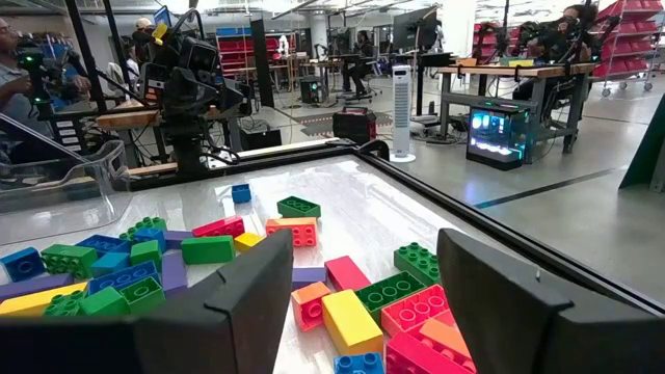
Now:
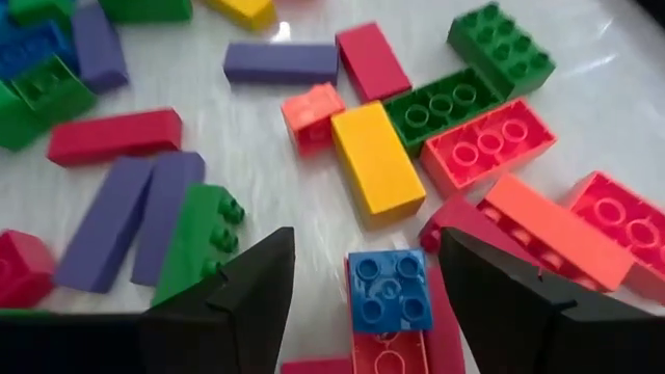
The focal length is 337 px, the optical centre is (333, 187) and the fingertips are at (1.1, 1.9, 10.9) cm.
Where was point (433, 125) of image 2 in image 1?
[385, 301]
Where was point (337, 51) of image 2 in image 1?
[325, 270]
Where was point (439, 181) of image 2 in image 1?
[392, 331]
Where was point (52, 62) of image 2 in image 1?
[147, 280]
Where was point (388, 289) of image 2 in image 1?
out of view
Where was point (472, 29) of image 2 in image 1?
[404, 255]
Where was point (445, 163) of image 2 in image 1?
[395, 320]
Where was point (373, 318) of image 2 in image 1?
out of view
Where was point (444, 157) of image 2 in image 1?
[394, 317]
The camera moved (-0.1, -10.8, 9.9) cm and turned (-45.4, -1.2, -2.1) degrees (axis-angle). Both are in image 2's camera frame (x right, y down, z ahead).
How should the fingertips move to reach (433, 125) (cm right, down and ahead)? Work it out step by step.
Match in image 1: (385, 301)
Lens distortion: small
Corrected for the turn = (385, 301) rotated by (45.4, 1.2, 2.1) degrees = (397, 20)
Parallax in y = 20 − 125 = -105 px
Pixels from centre = 20 − 187 = -167 px
Depth = (focal length × move down − pixels from centre × move ahead) / parallax = (337 × (-10.8) − (-167) × 9.9) / (-105) = (-3639.6 − (-1653.3)) / (-105) = -1986.3 / (-105) = 18.9 cm
Right of the camera = (x − centre x) × depth / focal length = (433 − 333) × 18.9 / 337 = 5.6 cm
Down from the camera = (y − centre y) × depth / focal length = (125 − 187) × 18.9 / 337 = -3.5 cm
Offset = (right, down, depth) − fingertips = (5.6, -3.5, 18.9) − (1.1, 1.9, 10.9) = (4.5, -5.4, 8.0) cm
If I closed now, would that point be between the fingertips? no
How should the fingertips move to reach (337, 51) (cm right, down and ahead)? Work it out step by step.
Match in image 1: (325, 270)
Lens distortion: small
Corrected for the turn = (325, 270) rotated by (45.4, 1.2, 2.1) degrees = (334, -20)
Parallax in y = -20 − 51 = -71 px
Pixels from centre = -20 − 187 = -207 px
Depth = (focal length × move down − pixels from centre × move ahead) / parallax = (337 × (-10.8) − (-207) × 9.9) / (-71) = (-3639.6 − (-2049.3)) / (-71) = -1590.3 / (-71) = 22.4 cm
Right of the camera = (x − centre x) × depth / focal length = (337 − 333) × 22.4 / 337 = 0.3 cm
Down from the camera = (y − centre y) × depth / focal length = (51 − 187) × 22.4 / 337 = -9.0 cm
Offset = (right, down, depth) − fingertips = (0.3, -9.0, 22.4) − (1.1, 1.9, 10.9) = (-0.8, -10.9, 11.5) cm
If I closed now, would that point be between the fingertips? no
